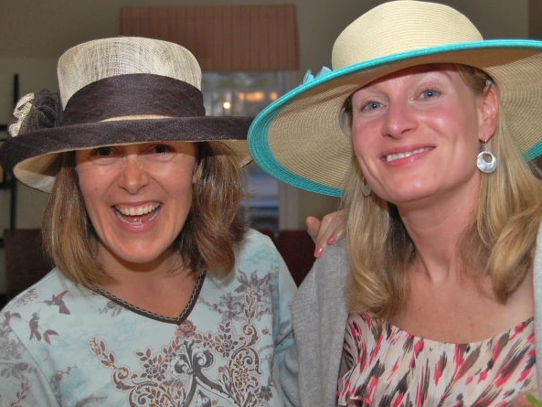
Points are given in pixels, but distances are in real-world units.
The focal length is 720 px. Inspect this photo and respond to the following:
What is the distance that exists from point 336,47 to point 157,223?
54 centimetres

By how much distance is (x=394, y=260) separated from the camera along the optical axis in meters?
1.65

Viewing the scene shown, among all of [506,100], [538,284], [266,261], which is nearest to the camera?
[538,284]

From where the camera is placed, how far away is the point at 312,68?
6806mm

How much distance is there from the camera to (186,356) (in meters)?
1.62

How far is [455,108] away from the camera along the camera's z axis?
1.40 m

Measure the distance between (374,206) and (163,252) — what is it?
515 mm

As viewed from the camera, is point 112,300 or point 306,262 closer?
point 112,300

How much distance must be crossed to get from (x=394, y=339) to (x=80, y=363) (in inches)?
25.8

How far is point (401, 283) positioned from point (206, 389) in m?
0.49

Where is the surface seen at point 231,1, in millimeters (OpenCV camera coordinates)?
(-364, -1869, 6668)

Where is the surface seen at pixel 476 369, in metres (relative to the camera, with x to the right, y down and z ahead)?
(0.38, 0.31, 1.35)

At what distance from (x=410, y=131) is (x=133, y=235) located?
62cm

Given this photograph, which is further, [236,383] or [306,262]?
[306,262]

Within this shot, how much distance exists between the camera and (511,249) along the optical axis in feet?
4.51

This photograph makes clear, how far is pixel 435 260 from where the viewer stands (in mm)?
1546

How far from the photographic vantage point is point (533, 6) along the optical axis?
21.2 ft

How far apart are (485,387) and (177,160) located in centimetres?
80

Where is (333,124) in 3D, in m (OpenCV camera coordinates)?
(0.15, -0.19, 1.72)

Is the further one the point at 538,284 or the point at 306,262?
the point at 306,262

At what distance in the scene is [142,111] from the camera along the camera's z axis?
150cm

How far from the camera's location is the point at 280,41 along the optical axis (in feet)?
21.7

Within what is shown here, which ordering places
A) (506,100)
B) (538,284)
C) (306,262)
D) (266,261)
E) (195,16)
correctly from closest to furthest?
(538,284) → (506,100) → (266,261) → (306,262) → (195,16)
